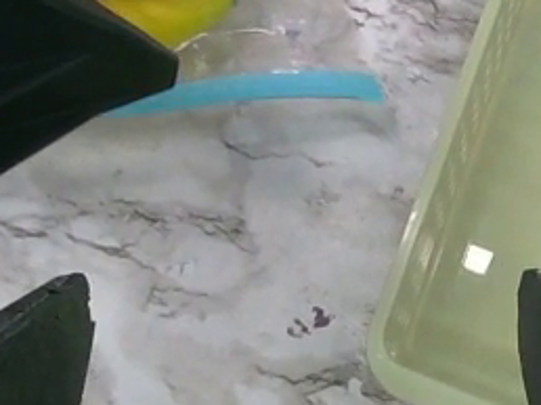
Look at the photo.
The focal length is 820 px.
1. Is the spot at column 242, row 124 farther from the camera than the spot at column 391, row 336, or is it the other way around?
Given the spot at column 242, row 124 and the spot at column 391, row 336, the farther one from the lens is the spot at column 242, row 124.
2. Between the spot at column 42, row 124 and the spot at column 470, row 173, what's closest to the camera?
In the depth comparison of the spot at column 42, row 124 and the spot at column 470, row 173, the closer one is the spot at column 42, row 124.
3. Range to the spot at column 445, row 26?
Seen from the camera, the spot at column 445, row 26 lies at a depth of 38.8 cm.
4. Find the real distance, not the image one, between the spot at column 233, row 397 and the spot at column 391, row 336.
The real-world distance between the spot at column 233, row 397 and the spot at column 391, row 336 is approximately 10.2 cm.
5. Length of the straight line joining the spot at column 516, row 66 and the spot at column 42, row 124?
The distance from the spot at column 516, row 66 to the spot at column 42, row 124 is 23.2 cm.
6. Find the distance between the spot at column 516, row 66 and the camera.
The spot at column 516, row 66 lies at roughly 37.4 cm from the camera.
